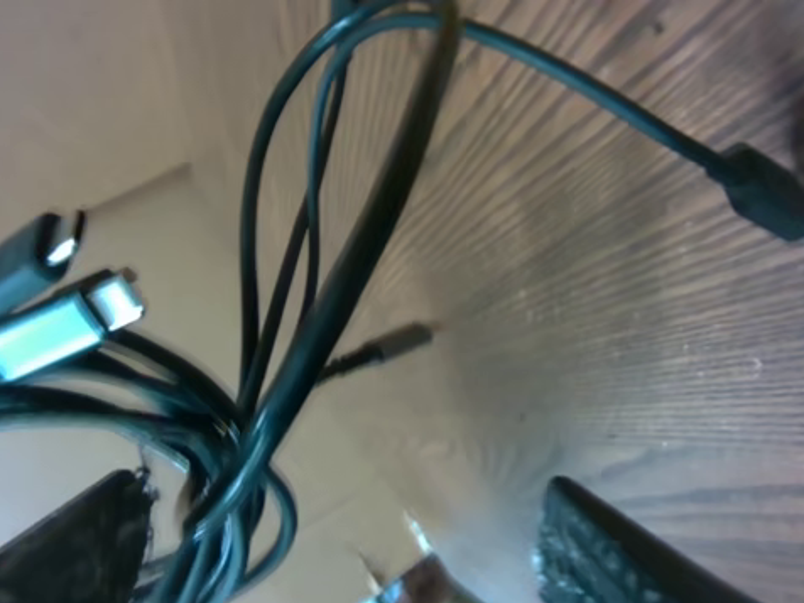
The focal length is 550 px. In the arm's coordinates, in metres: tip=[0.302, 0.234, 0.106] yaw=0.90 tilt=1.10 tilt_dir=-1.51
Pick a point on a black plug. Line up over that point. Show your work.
Black plug: pixel (765, 191)
Spot straight below the gripper: (742, 222)
Gap right in the image ~ -0.001 m
Gap up in the image ~ 0.009 m
Image right, in the arm's axes = (cos(yaw), sin(yaw)) = (cos(0.90), sin(0.90)) = (0.622, 0.783)
Image up, in the arm's axes = (-sin(yaw), cos(yaw)) = (-0.783, 0.622)
Move = gap right * image right + gap up * image up = -0.001 * (0.622, 0.783) + 0.009 * (-0.783, 0.622) = (-0.008, 0.005) m
New position = tip + move = (0.302, 0.234) + (-0.008, 0.005) = (0.294, 0.239) m
Distance to move = sqrt((-0.008)**2 + 0.005**2) = 0.009 m
Lined up to begin with (within 0.02 m)? 0.009 < 0.02, so yes
